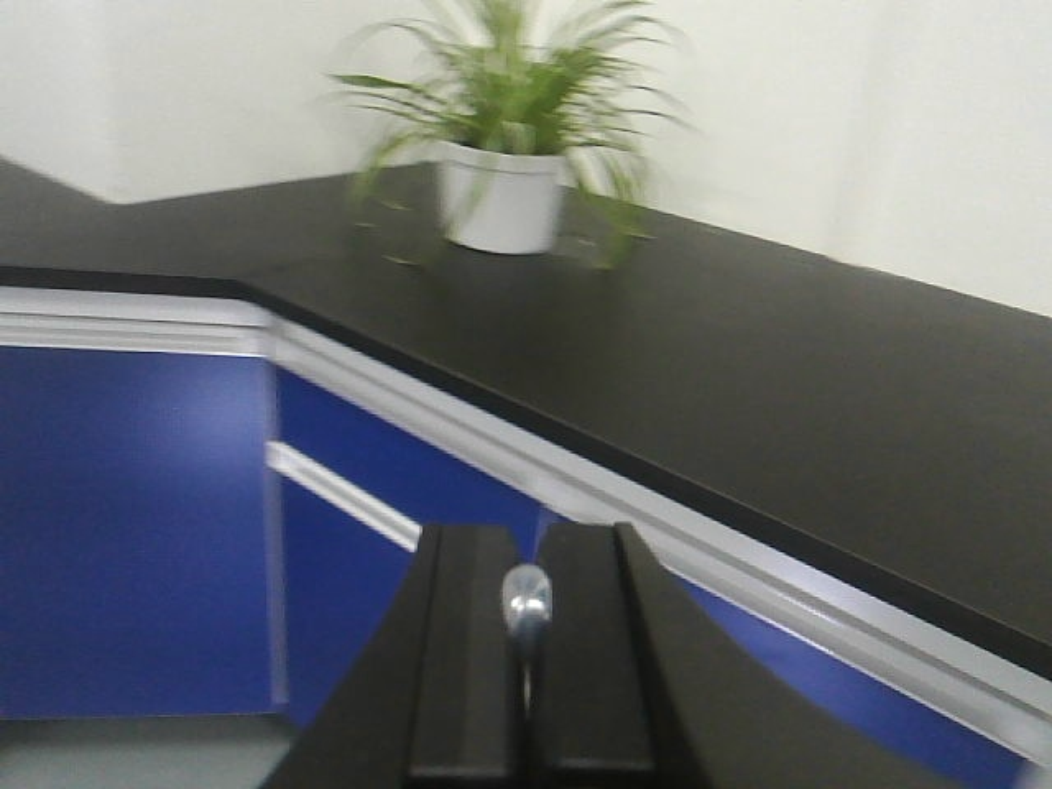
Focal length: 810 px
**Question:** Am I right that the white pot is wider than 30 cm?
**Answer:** No.

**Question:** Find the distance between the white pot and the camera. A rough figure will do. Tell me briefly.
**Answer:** 101 cm.

